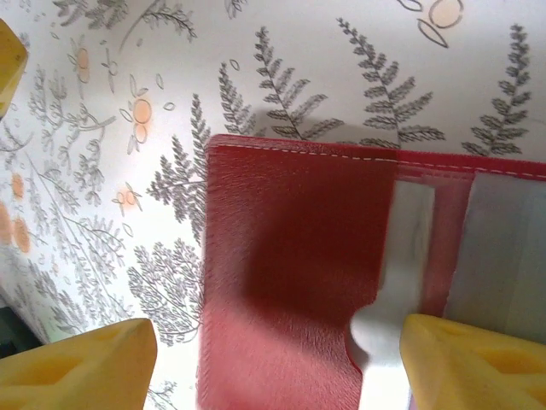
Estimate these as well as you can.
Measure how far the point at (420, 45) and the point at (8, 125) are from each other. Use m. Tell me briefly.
roughly 0.29 m
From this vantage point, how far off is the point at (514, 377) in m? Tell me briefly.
Close to 0.06 m.
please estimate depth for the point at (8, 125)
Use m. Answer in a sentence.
I'd say 0.24 m.
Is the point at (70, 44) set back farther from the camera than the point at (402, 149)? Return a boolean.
true
